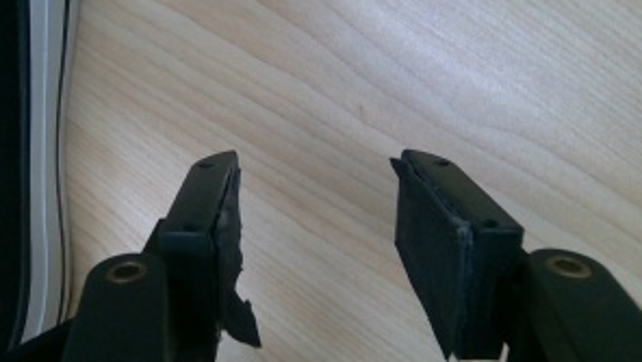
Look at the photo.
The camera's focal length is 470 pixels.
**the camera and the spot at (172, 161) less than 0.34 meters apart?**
Yes.

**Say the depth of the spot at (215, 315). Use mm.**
77 millimeters.

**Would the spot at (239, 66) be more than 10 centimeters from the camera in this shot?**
Yes.

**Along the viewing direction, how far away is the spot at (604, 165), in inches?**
7.2 inches.

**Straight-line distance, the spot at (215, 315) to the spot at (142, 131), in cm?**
11.3 centimeters.

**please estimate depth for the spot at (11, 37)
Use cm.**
13.5 centimeters.

